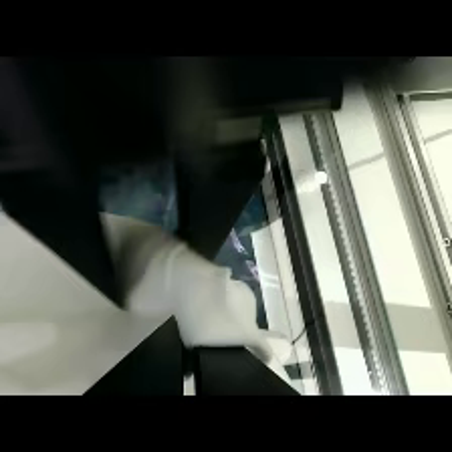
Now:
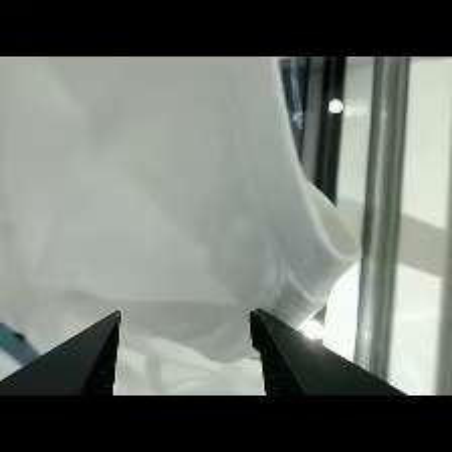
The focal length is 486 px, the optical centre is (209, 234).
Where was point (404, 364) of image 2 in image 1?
out of view
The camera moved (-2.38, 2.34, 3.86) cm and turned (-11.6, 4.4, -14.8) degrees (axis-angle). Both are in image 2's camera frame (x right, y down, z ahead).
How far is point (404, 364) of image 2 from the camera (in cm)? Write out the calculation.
In image 1: out of view, so can't triangulate
Estimated depth: about 37.1 cm
